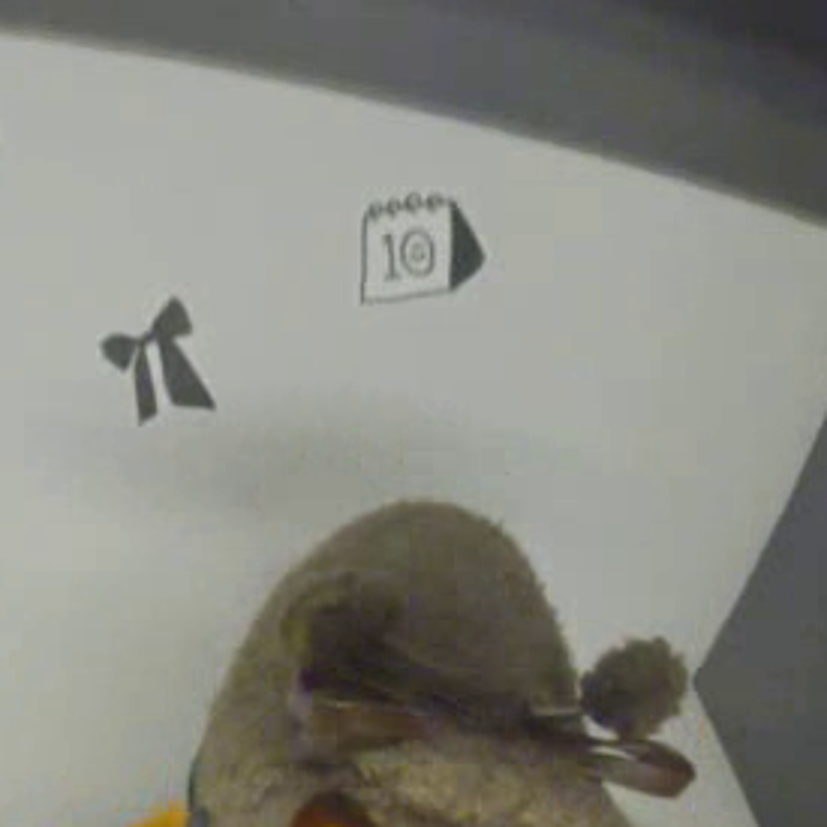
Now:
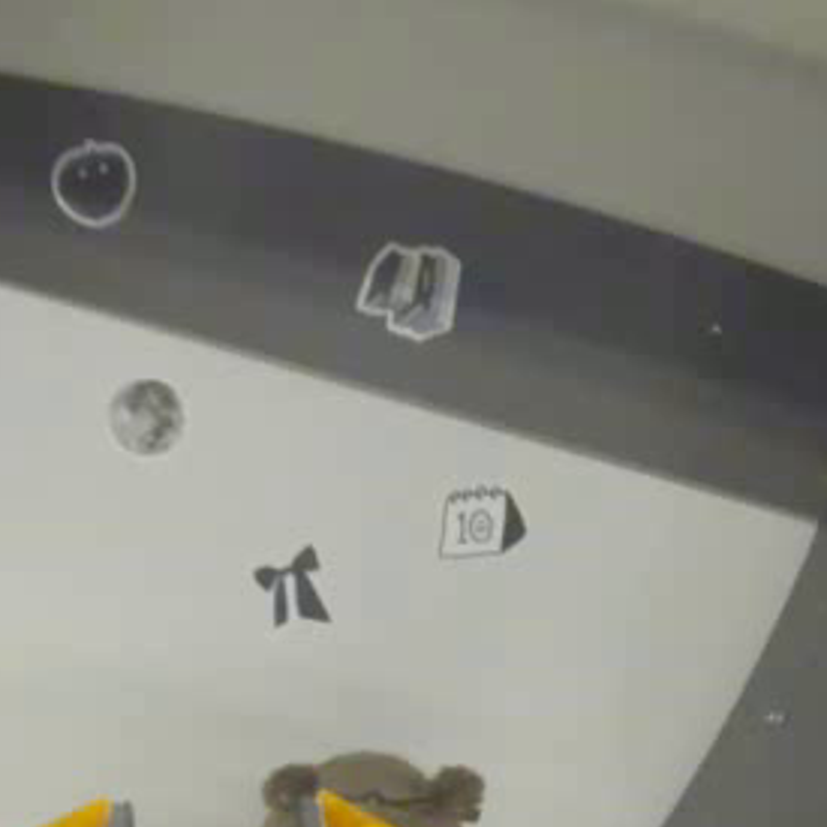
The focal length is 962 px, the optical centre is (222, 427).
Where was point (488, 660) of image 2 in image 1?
[442, 445]
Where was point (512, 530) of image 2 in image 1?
[463, 256]
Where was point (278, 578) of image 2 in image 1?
[135, 351]
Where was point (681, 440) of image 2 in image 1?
[691, 129]
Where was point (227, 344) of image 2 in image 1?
[36, 31]
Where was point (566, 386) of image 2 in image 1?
[522, 53]
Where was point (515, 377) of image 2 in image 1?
[448, 37]
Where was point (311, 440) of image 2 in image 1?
[160, 152]
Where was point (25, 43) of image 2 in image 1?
out of view
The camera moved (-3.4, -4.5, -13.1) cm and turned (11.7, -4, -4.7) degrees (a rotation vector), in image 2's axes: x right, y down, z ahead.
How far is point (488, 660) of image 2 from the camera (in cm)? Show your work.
In image 1: (442, 445)
Lens distortion: too large to triangulate
Depth by eye ≈ 43.9 cm
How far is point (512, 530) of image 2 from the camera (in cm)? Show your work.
In image 1: (463, 256)
Lens distortion: too large to triangulate
Depth by eye ≈ 42.7 cm
